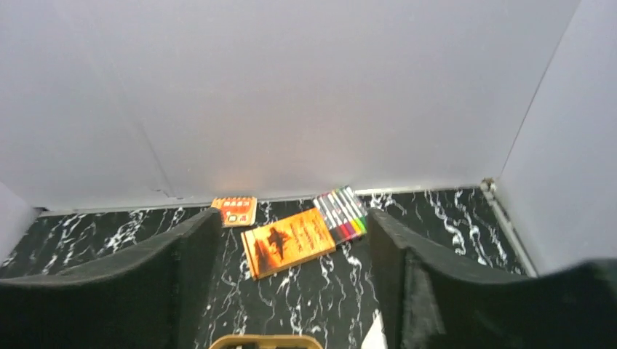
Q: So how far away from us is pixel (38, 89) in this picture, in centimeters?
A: 59.2 cm
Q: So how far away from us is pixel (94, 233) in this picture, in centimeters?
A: 73.9 cm
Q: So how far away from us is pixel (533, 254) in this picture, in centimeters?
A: 60.5 cm
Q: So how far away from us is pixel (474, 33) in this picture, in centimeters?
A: 52.6 cm
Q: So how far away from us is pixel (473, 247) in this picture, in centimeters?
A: 62.8 cm
